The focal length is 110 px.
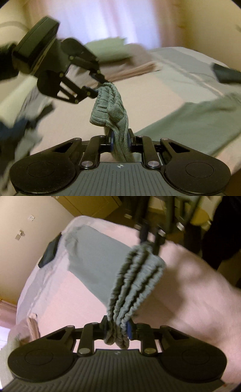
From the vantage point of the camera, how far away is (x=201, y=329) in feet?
0.68

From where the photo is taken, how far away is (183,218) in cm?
11.1

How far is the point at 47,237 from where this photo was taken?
54.38 inches

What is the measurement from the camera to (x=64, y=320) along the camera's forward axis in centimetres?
47.2

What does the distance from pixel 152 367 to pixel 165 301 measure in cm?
25.0

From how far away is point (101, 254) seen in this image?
18.36 inches

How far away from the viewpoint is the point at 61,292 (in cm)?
54.8

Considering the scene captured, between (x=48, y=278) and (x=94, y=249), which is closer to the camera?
(x=94, y=249)

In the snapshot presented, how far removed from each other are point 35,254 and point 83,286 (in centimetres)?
176.6

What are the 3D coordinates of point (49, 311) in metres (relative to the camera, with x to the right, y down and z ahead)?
(-0.421, 0.094, 0.570)

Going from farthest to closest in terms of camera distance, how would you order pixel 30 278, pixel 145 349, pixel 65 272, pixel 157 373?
pixel 30 278, pixel 65 272, pixel 145 349, pixel 157 373

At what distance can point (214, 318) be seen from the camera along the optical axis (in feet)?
0.64

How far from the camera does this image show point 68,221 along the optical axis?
1439mm

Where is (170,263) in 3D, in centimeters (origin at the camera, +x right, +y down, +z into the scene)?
(14.9, -9.9, 30.1)

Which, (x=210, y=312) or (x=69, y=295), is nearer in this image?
(x=210, y=312)

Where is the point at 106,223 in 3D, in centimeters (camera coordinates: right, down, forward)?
(-7.8, -41.5, 54.7)

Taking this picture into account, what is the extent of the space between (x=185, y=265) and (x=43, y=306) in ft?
2.68

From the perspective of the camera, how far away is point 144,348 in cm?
6.7

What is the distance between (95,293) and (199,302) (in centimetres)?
34.7

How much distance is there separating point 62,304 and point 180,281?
1.720 feet

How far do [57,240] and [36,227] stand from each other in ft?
3.22

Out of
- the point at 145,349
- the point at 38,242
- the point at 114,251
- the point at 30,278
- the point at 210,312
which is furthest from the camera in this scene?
the point at 38,242

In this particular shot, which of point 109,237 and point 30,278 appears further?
point 30,278
